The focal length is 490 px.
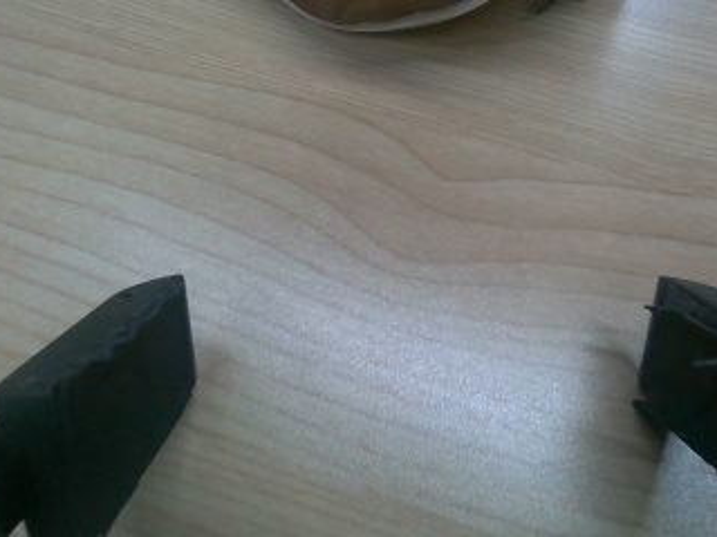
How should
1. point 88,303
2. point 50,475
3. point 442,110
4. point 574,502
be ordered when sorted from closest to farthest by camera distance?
point 50,475
point 574,502
point 88,303
point 442,110

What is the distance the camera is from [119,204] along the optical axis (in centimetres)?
12.0

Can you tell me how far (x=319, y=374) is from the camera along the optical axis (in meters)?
0.101

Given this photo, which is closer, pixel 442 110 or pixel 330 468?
pixel 330 468

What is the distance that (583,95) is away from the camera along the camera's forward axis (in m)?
0.131

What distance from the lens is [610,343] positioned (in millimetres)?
102

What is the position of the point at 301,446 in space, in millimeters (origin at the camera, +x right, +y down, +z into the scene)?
(-11, 34, 95)

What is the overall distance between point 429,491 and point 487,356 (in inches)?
1.14

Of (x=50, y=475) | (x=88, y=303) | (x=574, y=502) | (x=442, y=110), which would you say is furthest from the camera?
(x=442, y=110)

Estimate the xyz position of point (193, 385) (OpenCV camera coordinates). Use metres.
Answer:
(-0.033, 0.024, 0.099)

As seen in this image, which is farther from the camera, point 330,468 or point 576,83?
point 576,83

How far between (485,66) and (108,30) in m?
0.114

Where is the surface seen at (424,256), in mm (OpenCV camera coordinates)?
(15, -3, 112)

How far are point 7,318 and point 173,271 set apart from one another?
0.036 meters

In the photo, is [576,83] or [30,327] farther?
[576,83]

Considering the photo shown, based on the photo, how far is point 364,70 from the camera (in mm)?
137

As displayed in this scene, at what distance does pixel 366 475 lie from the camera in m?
0.092

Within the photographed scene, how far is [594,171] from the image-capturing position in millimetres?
120

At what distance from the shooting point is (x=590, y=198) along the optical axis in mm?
117

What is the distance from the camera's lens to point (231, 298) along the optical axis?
109 millimetres

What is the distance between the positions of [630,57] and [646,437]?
0.349 feet

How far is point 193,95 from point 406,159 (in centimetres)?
6.2

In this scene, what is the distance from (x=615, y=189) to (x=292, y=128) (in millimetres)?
83
